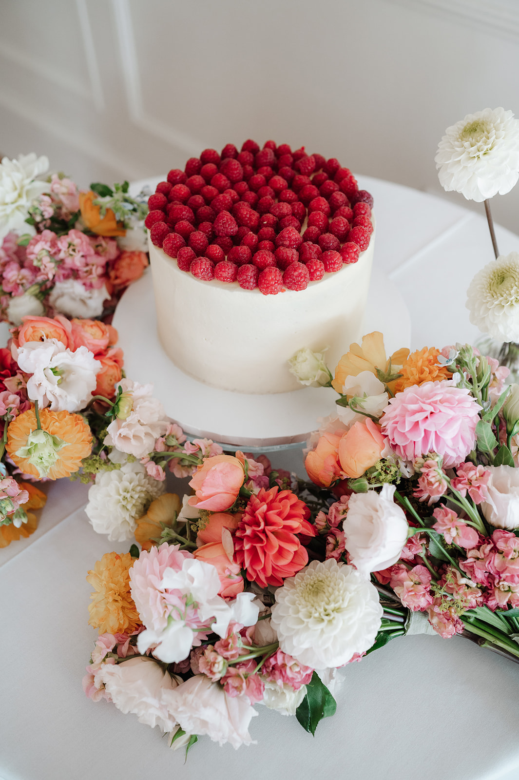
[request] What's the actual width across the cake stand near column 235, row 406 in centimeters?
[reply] 26.6 cm
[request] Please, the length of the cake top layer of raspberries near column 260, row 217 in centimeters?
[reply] I'd put the cake top layer of raspberries near column 260, row 217 at 20.6 cm.
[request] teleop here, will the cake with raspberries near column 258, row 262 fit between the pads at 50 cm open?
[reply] yes
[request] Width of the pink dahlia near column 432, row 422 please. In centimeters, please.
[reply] Maybe 7.0 cm.
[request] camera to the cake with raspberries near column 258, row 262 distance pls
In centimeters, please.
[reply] 72.0 cm from the camera.
